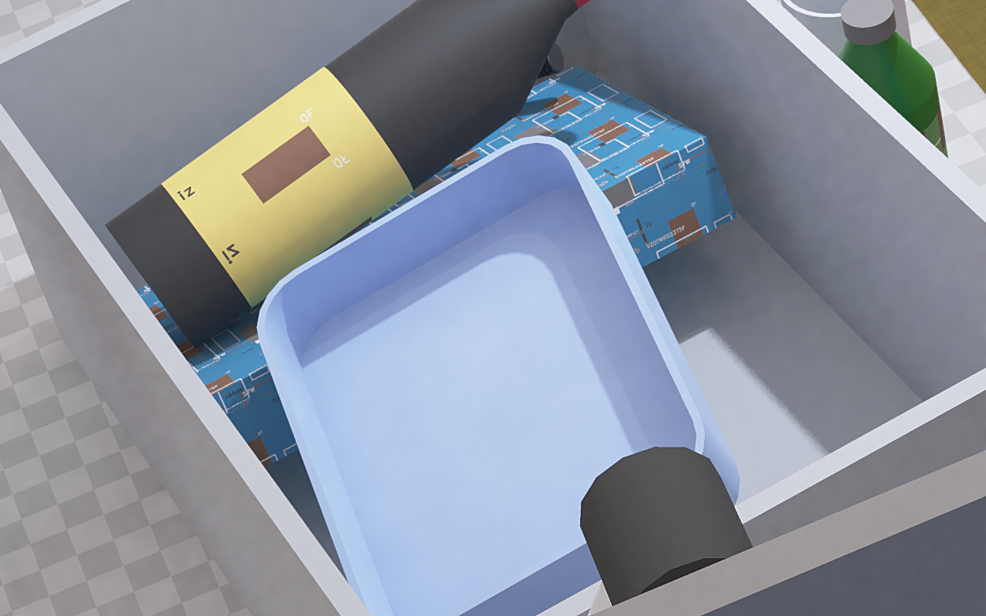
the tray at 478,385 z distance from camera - 1.88 m.
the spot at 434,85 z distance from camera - 1.96 m.
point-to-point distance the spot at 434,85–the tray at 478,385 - 0.19 m.
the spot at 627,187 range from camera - 1.99 m.
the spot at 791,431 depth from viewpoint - 1.98 m.
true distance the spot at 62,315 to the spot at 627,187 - 0.37 m.
